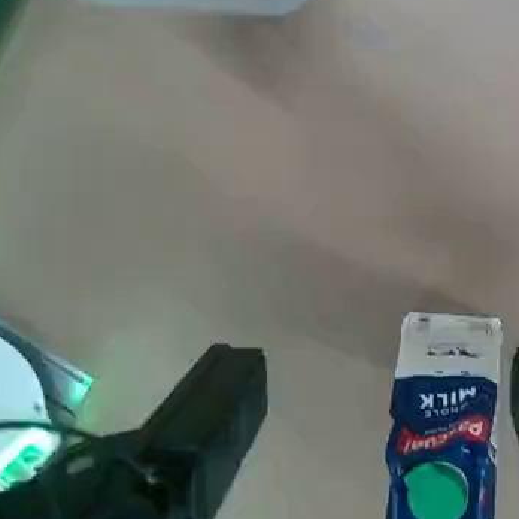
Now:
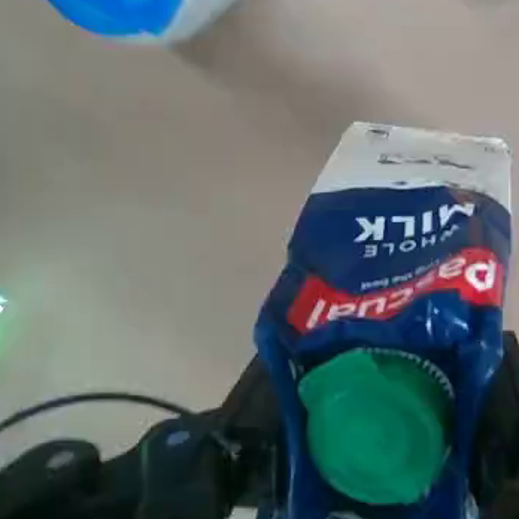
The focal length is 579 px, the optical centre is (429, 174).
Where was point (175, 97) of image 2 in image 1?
[245, 132]
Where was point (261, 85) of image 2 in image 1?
[338, 109]
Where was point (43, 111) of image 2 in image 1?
[116, 160]
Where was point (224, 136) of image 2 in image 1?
[301, 174]
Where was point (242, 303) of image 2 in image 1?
[337, 384]
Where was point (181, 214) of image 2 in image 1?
[261, 272]
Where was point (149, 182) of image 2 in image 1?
[225, 235]
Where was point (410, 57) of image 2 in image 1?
[514, 53]
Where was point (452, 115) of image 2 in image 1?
out of view
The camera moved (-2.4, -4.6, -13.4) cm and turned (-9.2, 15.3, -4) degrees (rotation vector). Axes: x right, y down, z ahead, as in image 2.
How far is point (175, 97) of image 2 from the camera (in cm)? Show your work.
Same point in image 1: (245, 132)
Lens distortion: small
With the camera's turn undone = (245, 132) rotated by (9.2, -15.3, 4) degrees = (53, 2)
Disparity in x = 53 − 175 = -122 px
Pixels from centre = 53 − 429 = -376 px
Depth = (focal length × move right − pixels from centre × move ahead) / disparity = (579 × (-2.4) − (-376) × (-13.4)) / (-122) = (-1389.6 − 5038.4) / (-122) = -6428 / (-122) = 52.7 cm
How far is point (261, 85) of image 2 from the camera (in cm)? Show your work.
Same point in image 1: (338, 109)
Lens distortion: small
With the camera's turn undone = (338, 109) rotated by (9.2, -15.3, 4) degrees = (171, -11)
Disparity in y = -11 − 85 = -96 px
Pixels from centre = -11 − 174 = -185 px
Depth = (focal length × move down − pixels from centre × move ahead) / disparity = (579 × (-4.6) − (-185) × (-13.4)) / (-96) = (-2663.4 − 2479) / (-96) = -5142.4 / (-96) = 53.6 cm
